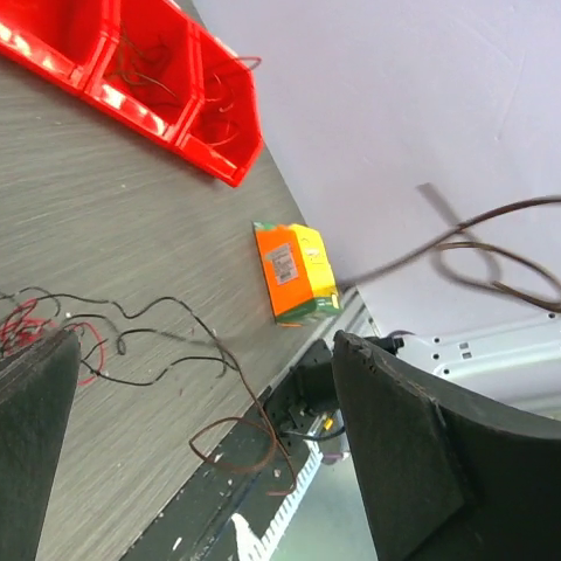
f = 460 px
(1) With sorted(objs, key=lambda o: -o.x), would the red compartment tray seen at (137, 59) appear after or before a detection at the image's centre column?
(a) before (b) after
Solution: (b) after
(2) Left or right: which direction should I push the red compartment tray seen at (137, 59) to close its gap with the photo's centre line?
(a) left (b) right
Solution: (b) right
